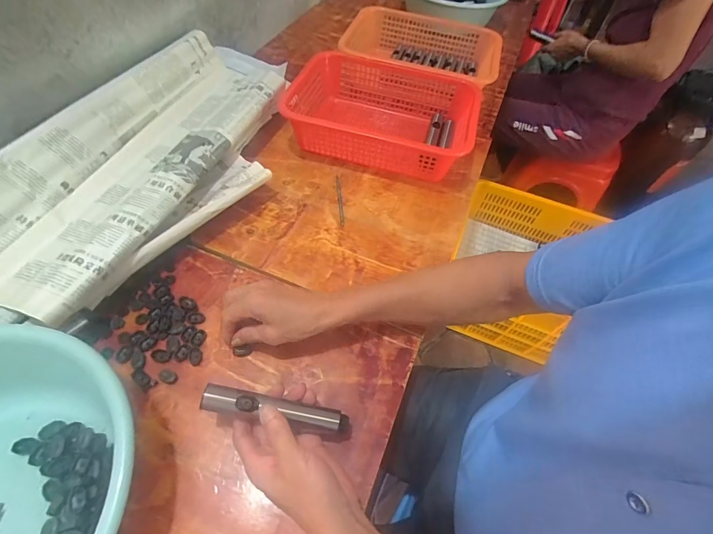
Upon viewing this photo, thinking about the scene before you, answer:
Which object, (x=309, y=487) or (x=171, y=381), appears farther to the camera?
(x=171, y=381)

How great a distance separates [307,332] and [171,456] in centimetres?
18.8

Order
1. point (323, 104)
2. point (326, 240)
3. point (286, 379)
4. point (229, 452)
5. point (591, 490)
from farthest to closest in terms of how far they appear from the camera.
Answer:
point (323, 104)
point (326, 240)
point (286, 379)
point (229, 452)
point (591, 490)

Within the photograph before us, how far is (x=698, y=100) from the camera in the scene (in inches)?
38.17

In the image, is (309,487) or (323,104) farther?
(323,104)

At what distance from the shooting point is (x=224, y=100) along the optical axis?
61.8cm

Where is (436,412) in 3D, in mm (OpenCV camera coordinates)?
(111, 203, 492)

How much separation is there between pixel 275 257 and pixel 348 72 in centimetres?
42.5

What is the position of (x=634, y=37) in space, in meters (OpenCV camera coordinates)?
(0.640, -0.529, 0.814)

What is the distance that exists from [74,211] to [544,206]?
3.808ft

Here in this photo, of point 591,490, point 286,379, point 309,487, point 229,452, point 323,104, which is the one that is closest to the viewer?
point 591,490

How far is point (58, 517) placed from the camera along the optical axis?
0.323m

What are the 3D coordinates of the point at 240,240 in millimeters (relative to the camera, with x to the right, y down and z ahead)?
(-178, -40, 541)

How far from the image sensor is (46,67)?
470mm

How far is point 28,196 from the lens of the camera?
443mm

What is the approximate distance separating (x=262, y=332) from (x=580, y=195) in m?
1.068

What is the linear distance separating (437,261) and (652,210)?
11.48 inches

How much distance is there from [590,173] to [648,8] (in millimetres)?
393

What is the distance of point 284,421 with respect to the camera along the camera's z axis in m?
0.343

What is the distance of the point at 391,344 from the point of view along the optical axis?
1.525ft

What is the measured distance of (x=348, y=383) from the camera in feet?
1.417

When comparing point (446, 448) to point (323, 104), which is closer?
point (446, 448)

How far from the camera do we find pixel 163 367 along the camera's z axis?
418 millimetres
